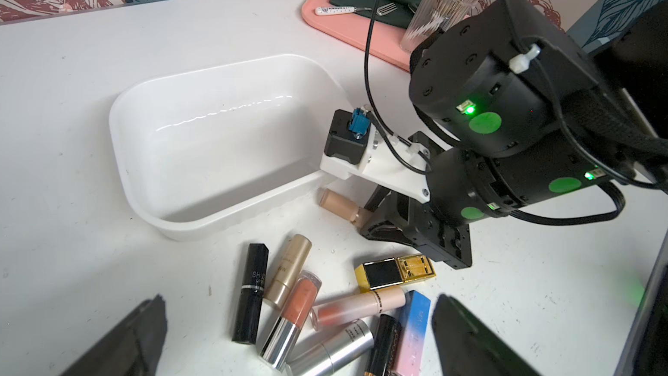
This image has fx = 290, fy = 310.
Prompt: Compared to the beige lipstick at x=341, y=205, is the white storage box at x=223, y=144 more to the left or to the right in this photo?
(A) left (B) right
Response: (A)

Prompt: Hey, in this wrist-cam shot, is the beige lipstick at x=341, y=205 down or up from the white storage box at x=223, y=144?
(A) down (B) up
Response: (A)

